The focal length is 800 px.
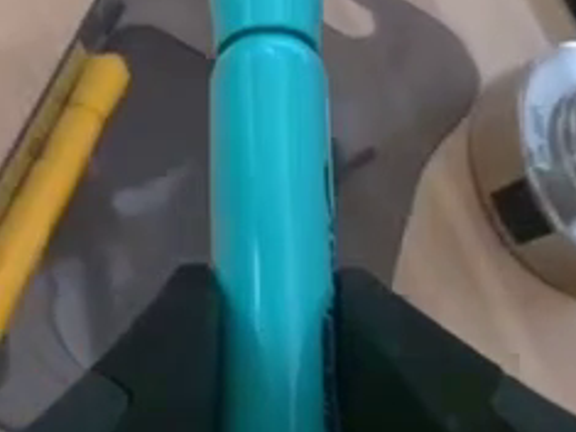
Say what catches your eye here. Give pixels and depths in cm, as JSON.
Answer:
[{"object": "cyan marker", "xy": [268, 114], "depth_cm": 10.4}]

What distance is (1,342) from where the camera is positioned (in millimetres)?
273

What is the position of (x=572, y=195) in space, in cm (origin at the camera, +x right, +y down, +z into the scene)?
(12.8, -1.0, 38.1)

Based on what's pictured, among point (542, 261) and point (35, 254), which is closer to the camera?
point (35, 254)

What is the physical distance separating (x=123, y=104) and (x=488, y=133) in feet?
0.595

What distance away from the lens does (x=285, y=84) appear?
0.106m

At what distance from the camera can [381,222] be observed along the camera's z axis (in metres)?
0.347

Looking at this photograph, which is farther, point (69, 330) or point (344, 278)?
point (69, 330)

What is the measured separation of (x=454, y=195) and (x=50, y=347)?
0.209 metres

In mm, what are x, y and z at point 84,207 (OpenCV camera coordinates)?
(-79, -3, 301)

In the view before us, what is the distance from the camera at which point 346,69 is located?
1.104ft

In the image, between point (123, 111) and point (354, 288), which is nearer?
point (354, 288)

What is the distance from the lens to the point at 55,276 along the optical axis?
28.9cm

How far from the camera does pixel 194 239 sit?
32.2 centimetres

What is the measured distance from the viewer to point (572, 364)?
0.409 metres

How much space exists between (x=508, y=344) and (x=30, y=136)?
0.240 m

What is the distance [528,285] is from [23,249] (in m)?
0.247

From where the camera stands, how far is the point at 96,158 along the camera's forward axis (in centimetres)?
30.8
